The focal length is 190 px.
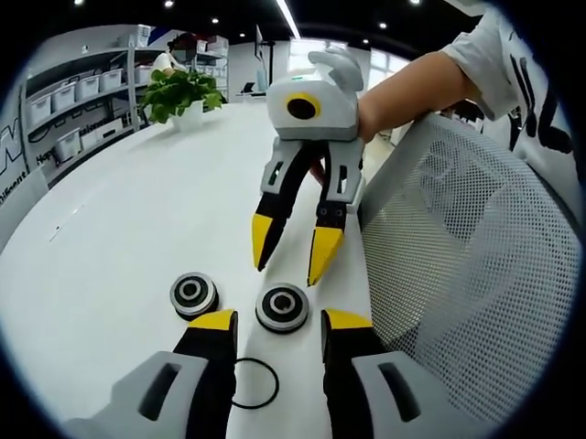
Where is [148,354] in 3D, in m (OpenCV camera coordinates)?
(-0.118, 0.109, 0.101)

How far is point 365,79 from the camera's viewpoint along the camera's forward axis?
374.8 centimetres

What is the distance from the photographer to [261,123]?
69.9 centimetres

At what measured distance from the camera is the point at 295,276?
0.181 meters

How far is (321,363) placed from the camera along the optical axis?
0.386 feet

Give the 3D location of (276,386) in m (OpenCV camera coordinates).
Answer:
(-0.009, 0.116, 0.101)

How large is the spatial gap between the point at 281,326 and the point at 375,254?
0.149 metres

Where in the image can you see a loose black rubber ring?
(254,382)

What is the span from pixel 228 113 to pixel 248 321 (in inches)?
43.59

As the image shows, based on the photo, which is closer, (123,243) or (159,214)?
(123,243)

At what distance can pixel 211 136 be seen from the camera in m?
0.541

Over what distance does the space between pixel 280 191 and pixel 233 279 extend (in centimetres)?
9.3

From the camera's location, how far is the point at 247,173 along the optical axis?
34.0cm

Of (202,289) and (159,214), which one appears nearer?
(202,289)

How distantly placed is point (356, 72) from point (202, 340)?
0.677ft

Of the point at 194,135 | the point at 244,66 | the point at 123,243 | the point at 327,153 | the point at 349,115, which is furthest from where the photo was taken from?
the point at 244,66

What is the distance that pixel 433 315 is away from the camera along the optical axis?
0.119 meters

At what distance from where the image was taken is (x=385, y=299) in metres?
0.170
